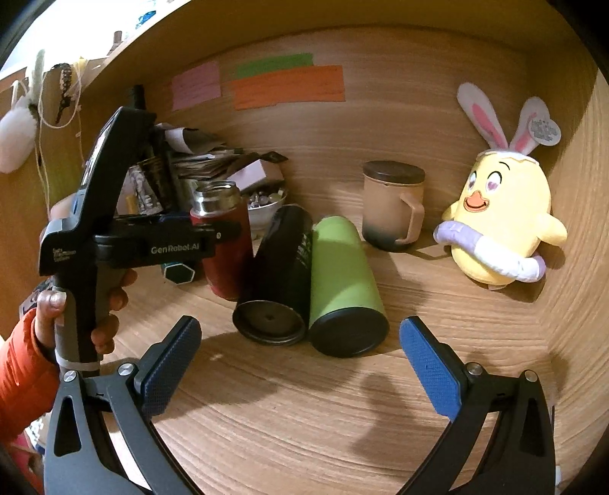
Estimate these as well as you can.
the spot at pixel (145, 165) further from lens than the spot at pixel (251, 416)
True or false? True.
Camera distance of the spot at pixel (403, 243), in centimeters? 29.8
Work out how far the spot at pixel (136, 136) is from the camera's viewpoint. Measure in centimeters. 10.8
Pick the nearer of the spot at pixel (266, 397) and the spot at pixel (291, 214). spot at pixel (266, 397)
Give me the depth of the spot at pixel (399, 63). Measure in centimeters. 24.2
